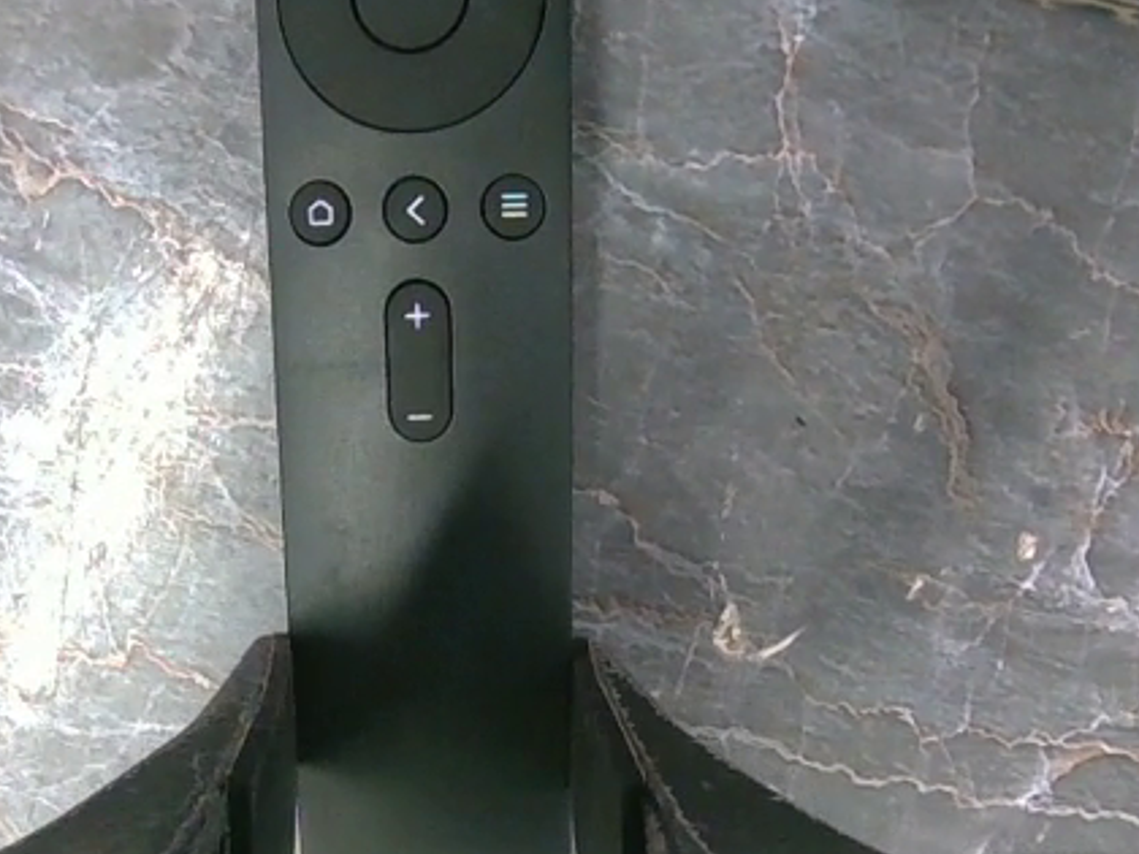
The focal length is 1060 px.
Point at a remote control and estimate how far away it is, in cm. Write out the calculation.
Pixel: (413, 1)
Endpoints: (278, 383), (571, 379)
Size in the image = √((571 − 278)² + (383 − 379)²) = 293 px
Physical size ≈ 3.7 cm
Distance from the camera = focal length × physical size ÷ size in the image = 1060 × 3.7 ÷ 293 = 13.4 cm
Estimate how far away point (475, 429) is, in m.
0.13
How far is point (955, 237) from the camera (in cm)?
13.9
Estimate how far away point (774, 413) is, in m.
0.14
